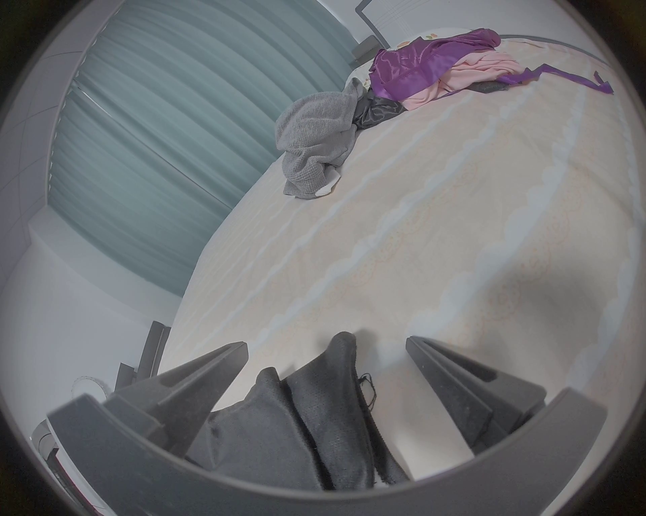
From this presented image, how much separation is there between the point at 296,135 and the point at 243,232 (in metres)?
0.319

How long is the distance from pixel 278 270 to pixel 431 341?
181 mm

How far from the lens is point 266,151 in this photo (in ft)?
3.840

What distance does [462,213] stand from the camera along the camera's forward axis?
0.095 m

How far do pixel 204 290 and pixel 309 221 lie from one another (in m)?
0.462

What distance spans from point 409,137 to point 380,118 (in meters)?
0.128

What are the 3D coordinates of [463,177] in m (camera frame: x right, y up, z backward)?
(0.110, 0.063, -0.105)

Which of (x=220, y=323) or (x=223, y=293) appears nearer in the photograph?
(x=220, y=323)

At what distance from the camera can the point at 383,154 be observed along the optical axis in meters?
0.196

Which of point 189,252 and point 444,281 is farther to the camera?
point 189,252

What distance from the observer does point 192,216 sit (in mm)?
1374

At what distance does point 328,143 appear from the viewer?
0.836 feet

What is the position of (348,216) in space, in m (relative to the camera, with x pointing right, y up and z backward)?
(0.027, 0.043, -0.177)

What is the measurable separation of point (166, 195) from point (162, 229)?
0.410 m

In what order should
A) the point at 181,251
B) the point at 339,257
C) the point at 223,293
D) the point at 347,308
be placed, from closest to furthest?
1. the point at 347,308
2. the point at 339,257
3. the point at 223,293
4. the point at 181,251

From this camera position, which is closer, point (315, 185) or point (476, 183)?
point (476, 183)

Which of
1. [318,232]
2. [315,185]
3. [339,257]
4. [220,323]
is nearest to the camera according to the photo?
[339,257]

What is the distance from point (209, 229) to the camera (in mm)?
1507

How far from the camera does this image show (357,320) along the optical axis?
113 mm

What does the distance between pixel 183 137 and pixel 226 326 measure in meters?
1.522

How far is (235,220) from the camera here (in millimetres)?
723

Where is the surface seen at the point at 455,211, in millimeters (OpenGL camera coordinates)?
(91, 32, -100)

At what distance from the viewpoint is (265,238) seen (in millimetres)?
306
